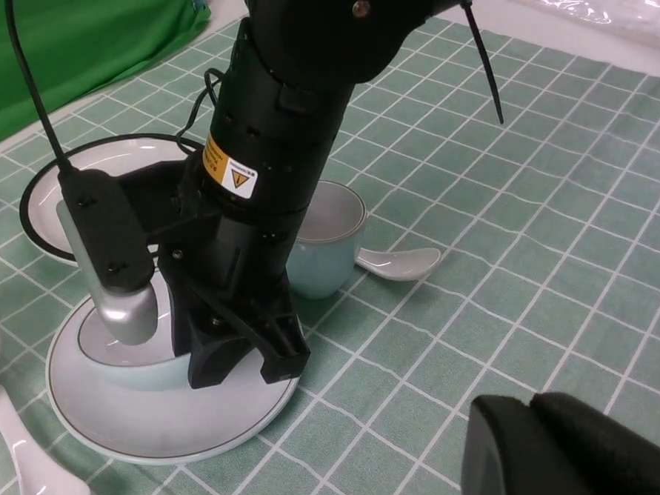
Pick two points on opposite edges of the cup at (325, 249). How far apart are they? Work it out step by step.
Real span: about 9.1 cm
Opposite edges: (307, 299), (349, 188)
Span in the image = sqrt((349 - 307)^2 + (299 - 188)^2) = 119 px
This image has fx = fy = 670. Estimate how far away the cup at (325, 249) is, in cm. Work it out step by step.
Depth = focal length * real span / span in the image = 670 * 9.1 / 119 = 51.2 cm
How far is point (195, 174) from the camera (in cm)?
33.2
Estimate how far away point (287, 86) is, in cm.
27.7
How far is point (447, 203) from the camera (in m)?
0.609
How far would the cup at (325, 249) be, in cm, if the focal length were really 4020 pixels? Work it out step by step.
Depth = focal length * real span / span in the image = 4020 * 9.1 / 119 = 307.4 cm
